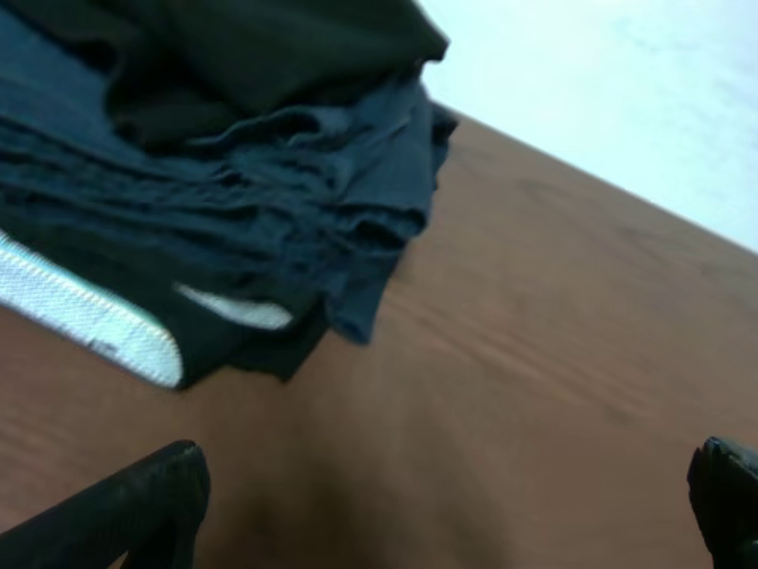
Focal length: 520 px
The side-to-side move that centers the gripper on the black garment at 212,62 is 0.100 metres to the left.
For the fingertips to be even with the black garment at 212,62, the arm must advance 0.162 metres.
